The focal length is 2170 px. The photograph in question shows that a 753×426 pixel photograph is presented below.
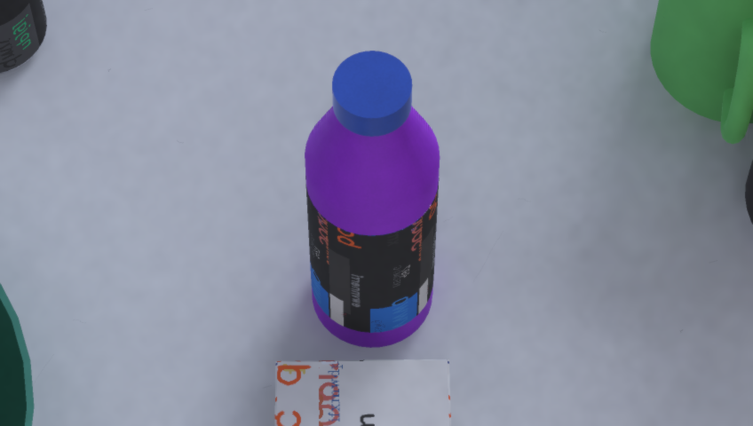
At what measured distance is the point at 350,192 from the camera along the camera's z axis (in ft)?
2.748

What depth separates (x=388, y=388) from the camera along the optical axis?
2.985ft

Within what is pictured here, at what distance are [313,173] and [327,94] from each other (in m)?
0.167

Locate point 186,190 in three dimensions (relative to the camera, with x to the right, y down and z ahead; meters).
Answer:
(-0.086, -0.010, 0.985)

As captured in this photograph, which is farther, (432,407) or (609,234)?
(609,234)

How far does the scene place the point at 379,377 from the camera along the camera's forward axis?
2.993ft

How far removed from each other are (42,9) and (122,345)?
0.171m

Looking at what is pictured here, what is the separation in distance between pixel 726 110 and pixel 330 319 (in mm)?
203

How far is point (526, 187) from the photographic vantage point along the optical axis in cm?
98.6

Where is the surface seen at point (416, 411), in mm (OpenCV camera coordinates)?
(17, 83, 905)

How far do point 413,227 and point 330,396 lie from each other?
0.090m

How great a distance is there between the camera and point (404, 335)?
945 mm

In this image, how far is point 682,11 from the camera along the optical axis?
957 millimetres

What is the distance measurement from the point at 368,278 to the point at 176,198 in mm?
133

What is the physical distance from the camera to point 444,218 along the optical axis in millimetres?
978

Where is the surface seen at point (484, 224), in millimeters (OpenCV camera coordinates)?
(49, 5, 976)

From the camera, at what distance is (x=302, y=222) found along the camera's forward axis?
3.205ft

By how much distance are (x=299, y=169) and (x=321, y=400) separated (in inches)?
5.09

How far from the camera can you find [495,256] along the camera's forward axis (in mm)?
969

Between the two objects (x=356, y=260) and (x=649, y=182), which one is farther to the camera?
(x=649, y=182)

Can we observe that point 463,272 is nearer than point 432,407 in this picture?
No
